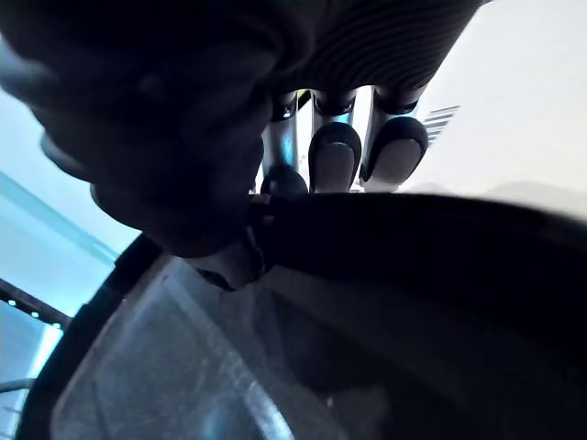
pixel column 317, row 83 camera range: 7.5 centimetres.
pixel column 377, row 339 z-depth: 9.8 centimetres.
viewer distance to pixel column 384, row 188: 12.4 centimetres.
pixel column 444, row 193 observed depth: 13.5 centimetres.
